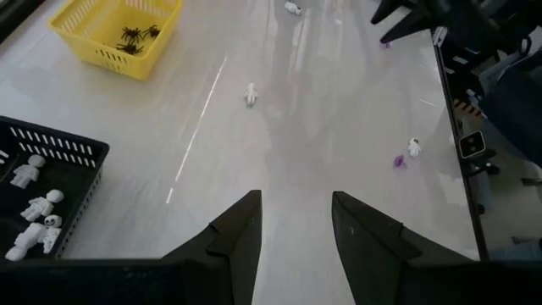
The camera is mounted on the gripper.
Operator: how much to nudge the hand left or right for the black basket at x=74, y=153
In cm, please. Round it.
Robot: Looks like 22 centimetres left.
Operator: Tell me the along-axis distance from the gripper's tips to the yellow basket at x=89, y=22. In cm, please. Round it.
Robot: 31 centimetres or so.
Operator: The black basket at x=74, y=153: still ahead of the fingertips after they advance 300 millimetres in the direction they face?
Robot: no
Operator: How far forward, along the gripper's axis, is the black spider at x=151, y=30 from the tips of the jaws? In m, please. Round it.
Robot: 0.36 metres.
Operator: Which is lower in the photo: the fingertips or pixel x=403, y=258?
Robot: Pixel x=403, y=258 is lower in the photo.
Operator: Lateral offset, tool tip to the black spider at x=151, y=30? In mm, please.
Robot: From here, 198 millimetres left.
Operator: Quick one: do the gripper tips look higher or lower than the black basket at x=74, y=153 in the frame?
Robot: In the frame, the gripper tips appear lower than the black basket at x=74, y=153.
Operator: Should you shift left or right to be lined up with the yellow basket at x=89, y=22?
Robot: left
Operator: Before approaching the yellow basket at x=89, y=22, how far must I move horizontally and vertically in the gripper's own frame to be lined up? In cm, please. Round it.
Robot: You'd move 26 centimetres left and 10 centimetres up.
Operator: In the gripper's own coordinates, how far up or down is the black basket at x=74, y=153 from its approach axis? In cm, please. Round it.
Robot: Move 4 centimetres down.
